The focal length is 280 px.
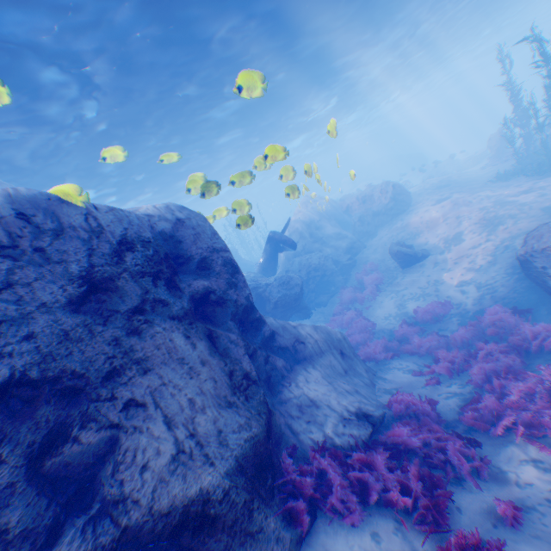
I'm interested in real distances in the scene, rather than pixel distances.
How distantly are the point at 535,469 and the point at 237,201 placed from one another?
29.0ft

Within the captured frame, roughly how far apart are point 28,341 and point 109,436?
173 cm

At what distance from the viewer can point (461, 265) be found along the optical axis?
42.6 feet

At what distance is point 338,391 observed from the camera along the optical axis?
295 inches

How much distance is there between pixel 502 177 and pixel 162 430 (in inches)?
934

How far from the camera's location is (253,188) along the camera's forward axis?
57250 mm

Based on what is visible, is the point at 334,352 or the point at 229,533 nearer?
the point at 229,533

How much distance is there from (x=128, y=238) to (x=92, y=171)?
55.1 feet

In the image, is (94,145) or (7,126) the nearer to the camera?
(7,126)

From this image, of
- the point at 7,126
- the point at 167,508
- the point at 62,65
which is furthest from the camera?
the point at 7,126

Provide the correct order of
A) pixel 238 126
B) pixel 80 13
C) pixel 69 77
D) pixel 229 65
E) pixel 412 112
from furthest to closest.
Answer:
pixel 412 112, pixel 238 126, pixel 229 65, pixel 69 77, pixel 80 13

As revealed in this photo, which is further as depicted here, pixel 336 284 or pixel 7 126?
pixel 336 284

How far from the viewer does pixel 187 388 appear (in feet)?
14.6

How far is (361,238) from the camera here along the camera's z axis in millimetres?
22938

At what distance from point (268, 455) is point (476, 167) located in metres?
36.1

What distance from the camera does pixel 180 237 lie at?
6.41 meters

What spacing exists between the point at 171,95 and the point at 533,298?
1797cm

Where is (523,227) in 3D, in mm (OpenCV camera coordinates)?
(10657, -2050, 11820)

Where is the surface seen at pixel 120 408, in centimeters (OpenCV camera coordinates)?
(-231, 198, 410)

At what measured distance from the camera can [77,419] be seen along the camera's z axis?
391cm

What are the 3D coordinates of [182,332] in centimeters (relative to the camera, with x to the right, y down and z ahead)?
(-167, 104, 498)

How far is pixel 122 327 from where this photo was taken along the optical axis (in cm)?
443

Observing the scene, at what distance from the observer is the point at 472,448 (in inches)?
207
